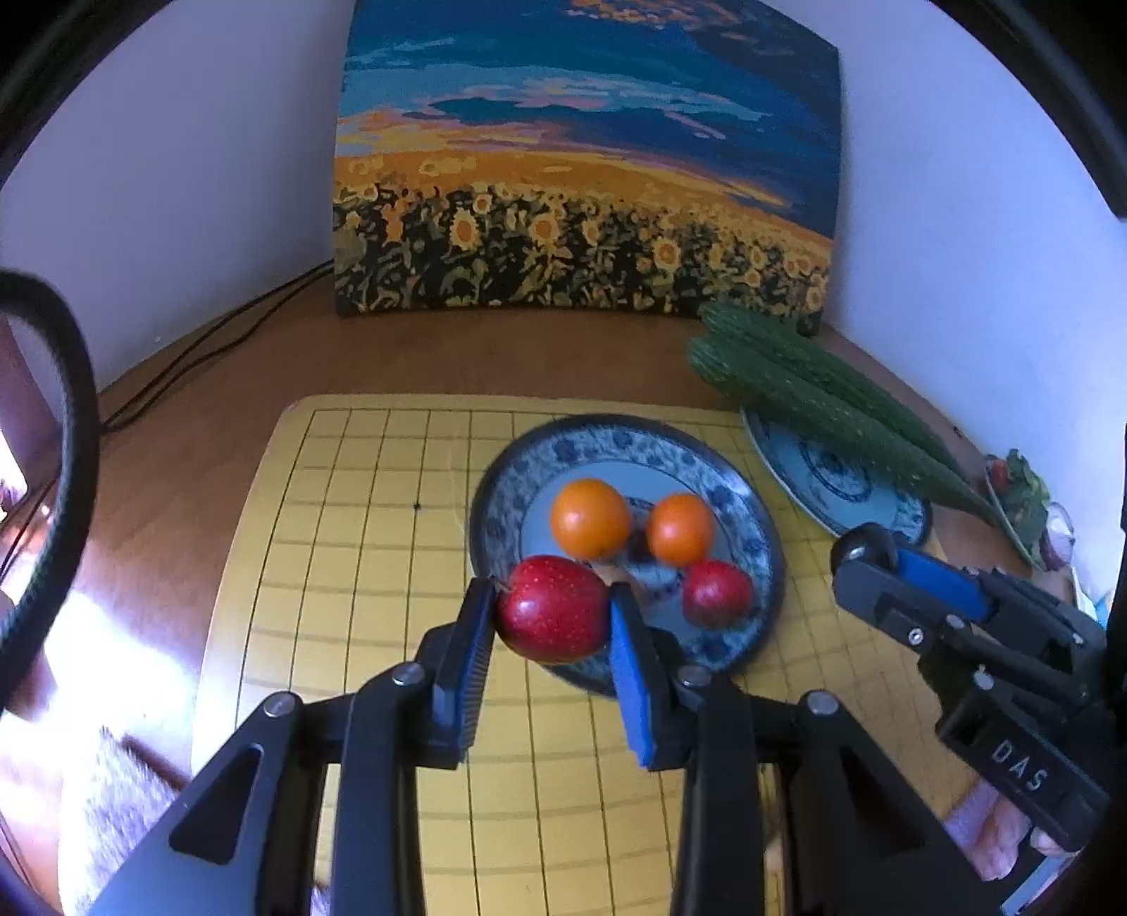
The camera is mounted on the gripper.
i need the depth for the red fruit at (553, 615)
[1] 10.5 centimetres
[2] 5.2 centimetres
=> 1
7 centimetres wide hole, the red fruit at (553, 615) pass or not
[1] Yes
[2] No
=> 1
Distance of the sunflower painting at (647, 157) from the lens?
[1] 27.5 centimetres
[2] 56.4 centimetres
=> 1
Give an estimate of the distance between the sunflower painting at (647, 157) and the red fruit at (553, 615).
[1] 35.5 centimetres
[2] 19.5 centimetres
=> 1
